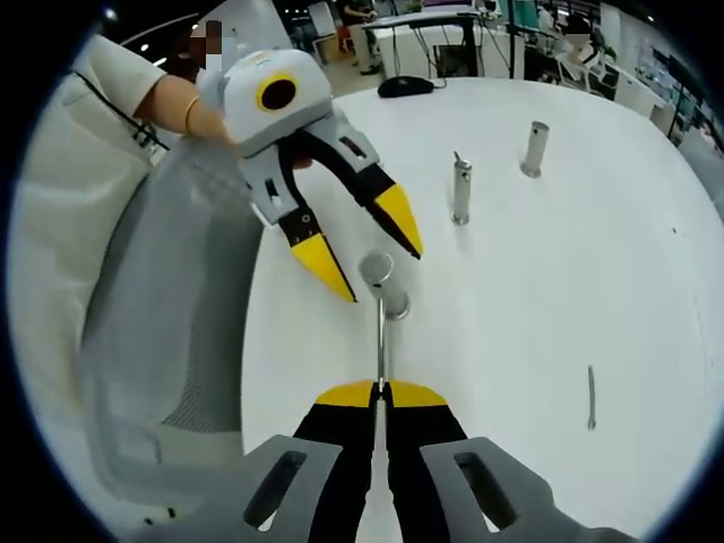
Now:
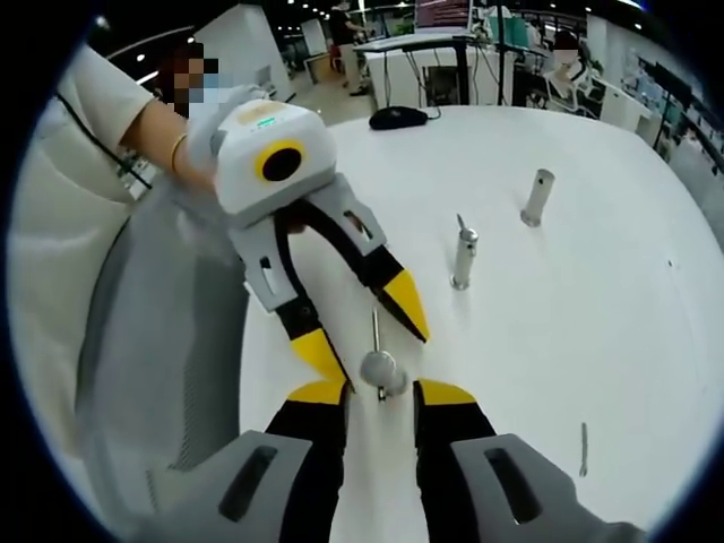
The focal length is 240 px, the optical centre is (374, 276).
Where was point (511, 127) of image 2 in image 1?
[515, 95]
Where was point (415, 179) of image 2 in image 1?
[420, 135]
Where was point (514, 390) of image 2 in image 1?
[516, 321]
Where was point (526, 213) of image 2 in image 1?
[526, 165]
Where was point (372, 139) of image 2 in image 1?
[381, 105]
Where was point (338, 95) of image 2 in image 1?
[349, 74]
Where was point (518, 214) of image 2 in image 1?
[518, 166]
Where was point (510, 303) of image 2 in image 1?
[510, 239]
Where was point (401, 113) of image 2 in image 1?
[408, 82]
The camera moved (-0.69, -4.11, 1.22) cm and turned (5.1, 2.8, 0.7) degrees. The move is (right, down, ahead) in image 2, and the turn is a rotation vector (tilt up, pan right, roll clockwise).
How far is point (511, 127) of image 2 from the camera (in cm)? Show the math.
Same point in image 1: (515, 95)
Lens distortion: too large to triangulate
Estimated depth ≈ 34.0 cm
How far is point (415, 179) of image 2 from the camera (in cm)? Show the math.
Same point in image 1: (420, 135)
Lens distortion: too large to triangulate
Estimated depth ≈ 28.9 cm
